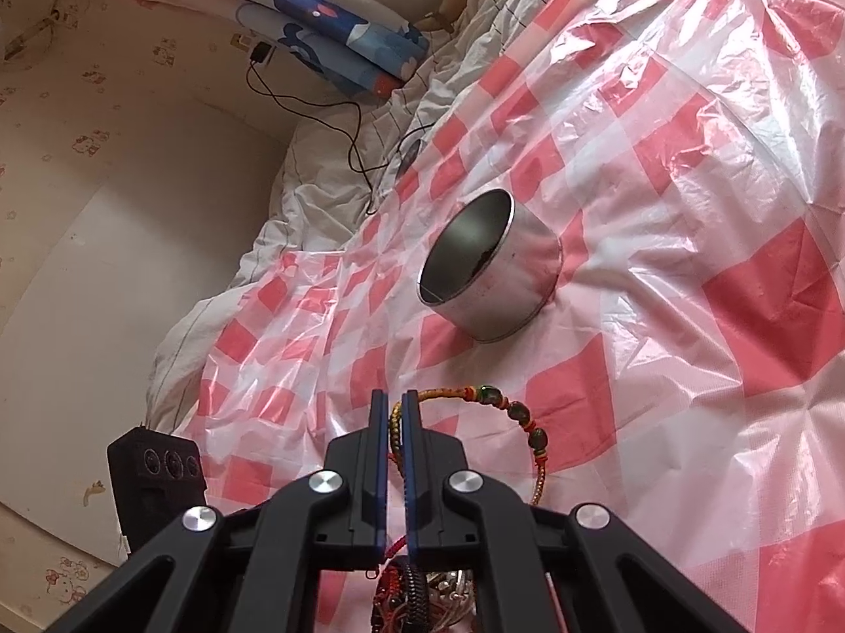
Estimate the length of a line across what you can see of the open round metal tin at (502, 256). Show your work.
Actual size: about 8.9 cm
Edge pixels: (447, 319), (537, 218)
Size in pixels = sqrt((537 - 447)^2 + (319 - 218)^2) = 135 px
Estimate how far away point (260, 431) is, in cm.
45.6
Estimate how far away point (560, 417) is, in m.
0.175
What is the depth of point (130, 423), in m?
0.705
